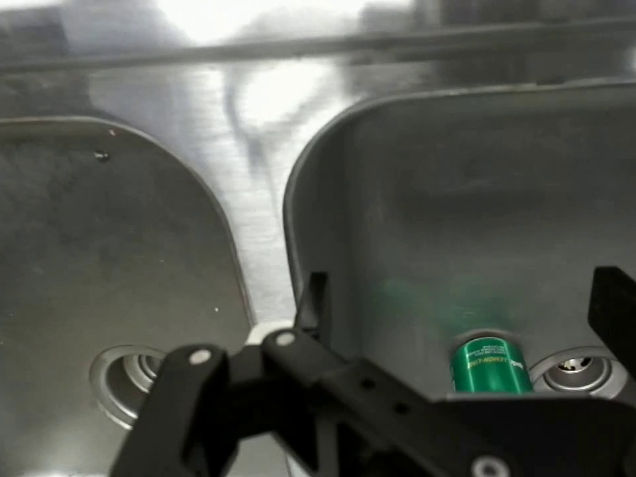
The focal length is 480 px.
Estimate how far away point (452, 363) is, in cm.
37.4
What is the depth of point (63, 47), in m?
0.159
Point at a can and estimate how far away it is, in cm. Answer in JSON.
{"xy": [487, 358], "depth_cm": 35.1}
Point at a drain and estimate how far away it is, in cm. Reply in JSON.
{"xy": [124, 368], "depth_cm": 46.0}
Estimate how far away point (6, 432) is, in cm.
46.3
